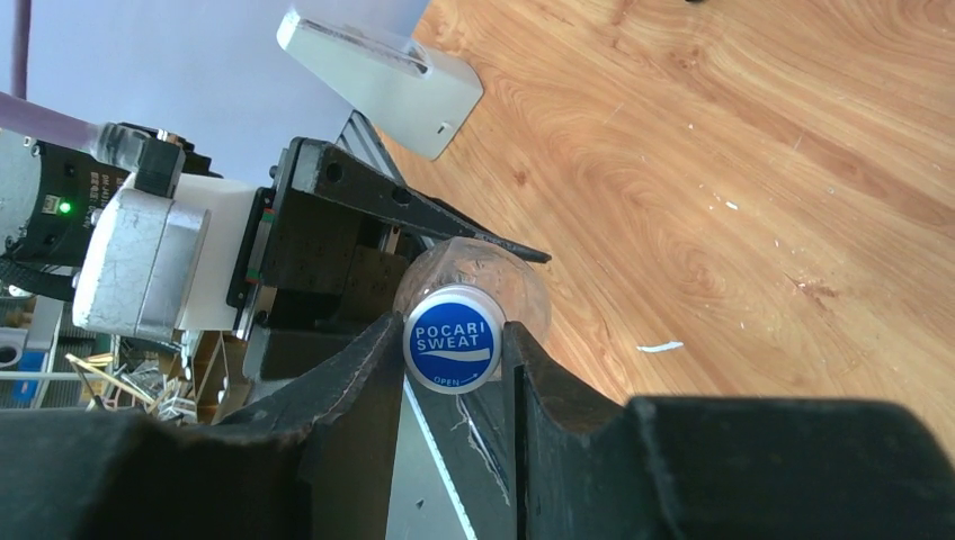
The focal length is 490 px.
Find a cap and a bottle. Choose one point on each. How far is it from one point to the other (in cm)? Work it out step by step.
Cap: at (455, 321), depth ≈ 13.3 cm
Bottle: at (469, 287), depth ≈ 13.7 cm
Offset across the image ≈ 1.0 cm
Depth offset = 13.7 − 13.3 = 0.4 cm
Straight-line distance = √(offset across the image² + depth offset²) = √(1.0² + 0.4²) = 1.1 cm
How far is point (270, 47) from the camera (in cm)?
63.9
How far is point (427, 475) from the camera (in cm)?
47.8
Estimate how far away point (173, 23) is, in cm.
57.5
